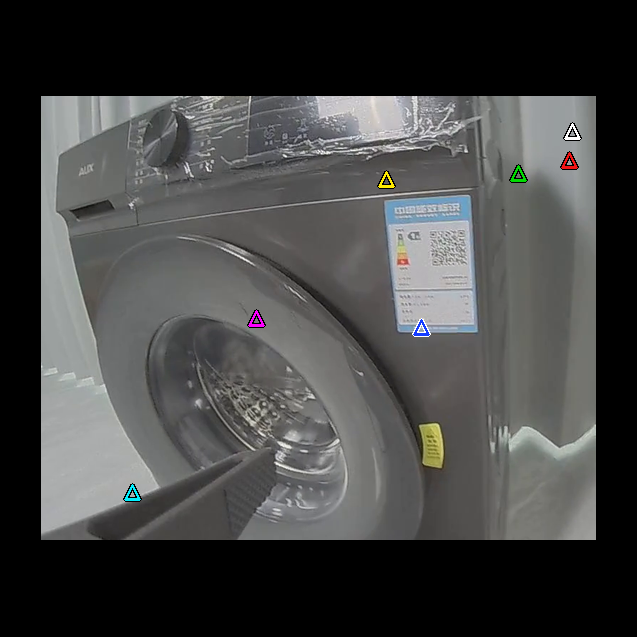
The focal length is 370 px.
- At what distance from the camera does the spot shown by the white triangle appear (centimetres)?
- 56.0 cm
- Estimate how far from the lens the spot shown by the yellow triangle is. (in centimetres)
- 26.4 cm
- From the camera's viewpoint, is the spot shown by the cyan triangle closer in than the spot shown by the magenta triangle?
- No
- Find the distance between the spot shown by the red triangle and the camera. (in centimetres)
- 58.6 cm
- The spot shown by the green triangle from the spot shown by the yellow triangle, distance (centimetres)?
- 59.3 cm
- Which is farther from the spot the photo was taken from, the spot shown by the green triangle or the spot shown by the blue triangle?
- The spot shown by the green triangle
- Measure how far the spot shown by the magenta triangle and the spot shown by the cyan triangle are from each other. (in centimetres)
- 99.4 cm
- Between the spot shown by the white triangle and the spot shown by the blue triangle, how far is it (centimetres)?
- 61.6 cm
